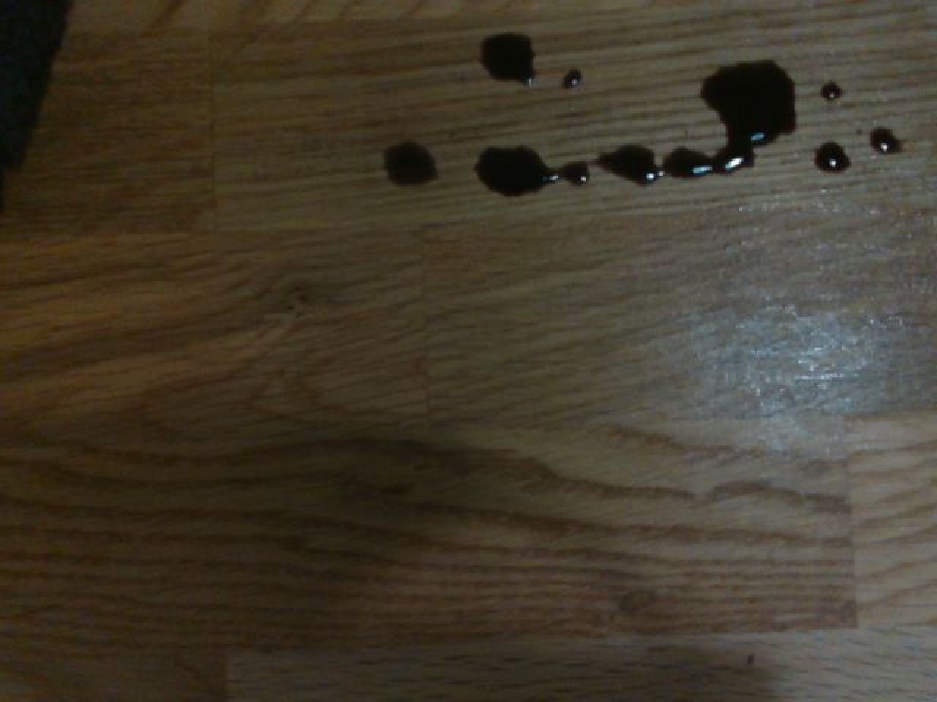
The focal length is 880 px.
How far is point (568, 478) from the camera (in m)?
0.205
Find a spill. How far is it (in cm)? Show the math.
Pixel: (750, 103)
Endpoints: (731, 66), (777, 135)
Apparent size = sqrt((777 - 731)^2 + (135 - 66)^2) = 83 px
Real size: about 2.0 cm
Distance from the camera = focal length * real size / apparent size = 880 * 2.0 / 83 = 21.2 cm
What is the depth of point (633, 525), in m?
0.204
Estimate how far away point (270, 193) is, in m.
0.208
